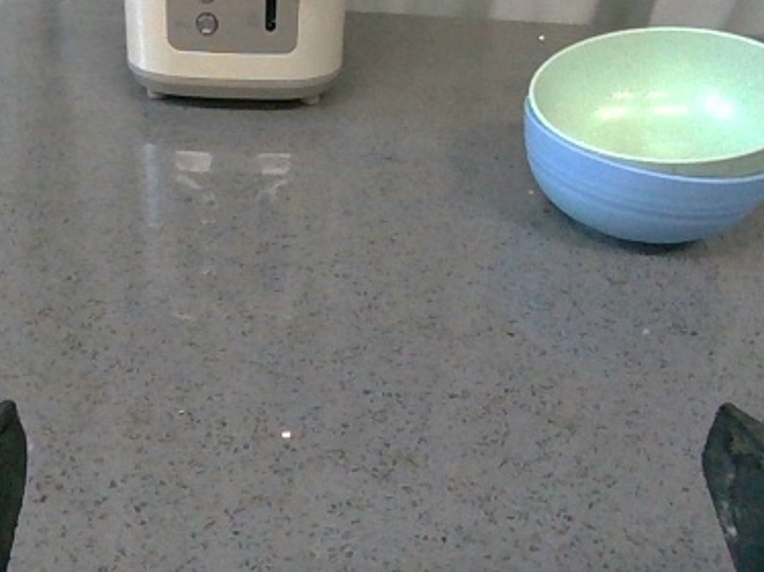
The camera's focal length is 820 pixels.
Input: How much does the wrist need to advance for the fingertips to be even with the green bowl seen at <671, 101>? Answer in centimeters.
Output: Something like 36.9 cm.
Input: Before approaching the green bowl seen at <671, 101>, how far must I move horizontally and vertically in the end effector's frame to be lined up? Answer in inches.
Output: You'd move 8.4 in right and 3.3 in down.
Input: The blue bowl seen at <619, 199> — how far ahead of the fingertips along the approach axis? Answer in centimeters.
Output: Close to 27.1 cm.
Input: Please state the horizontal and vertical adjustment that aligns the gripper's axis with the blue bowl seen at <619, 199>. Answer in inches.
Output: Move the gripper 6.0 in right and 3.9 in down.
